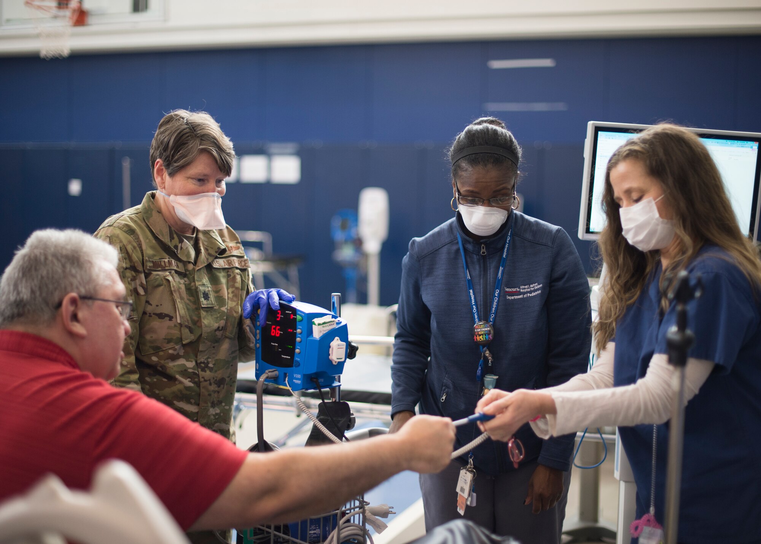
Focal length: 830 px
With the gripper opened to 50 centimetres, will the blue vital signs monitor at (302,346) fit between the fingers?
Yep
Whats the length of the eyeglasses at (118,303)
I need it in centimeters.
14 centimetres
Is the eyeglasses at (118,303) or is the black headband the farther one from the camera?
The black headband
